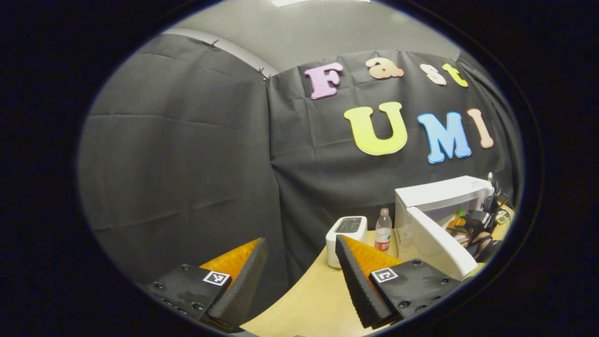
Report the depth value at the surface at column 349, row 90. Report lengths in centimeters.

Approximately 80 centimeters.

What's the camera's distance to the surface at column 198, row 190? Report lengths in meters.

It's roughly 0.52 meters from the lens.

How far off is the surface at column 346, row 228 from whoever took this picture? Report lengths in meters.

About 0.48 meters.

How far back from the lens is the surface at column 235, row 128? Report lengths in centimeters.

The camera is 75 centimeters from the surface at column 235, row 128.

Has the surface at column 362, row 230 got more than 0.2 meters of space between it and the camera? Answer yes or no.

Yes.

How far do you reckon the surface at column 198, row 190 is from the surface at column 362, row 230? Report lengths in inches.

Estimated: 26 inches.

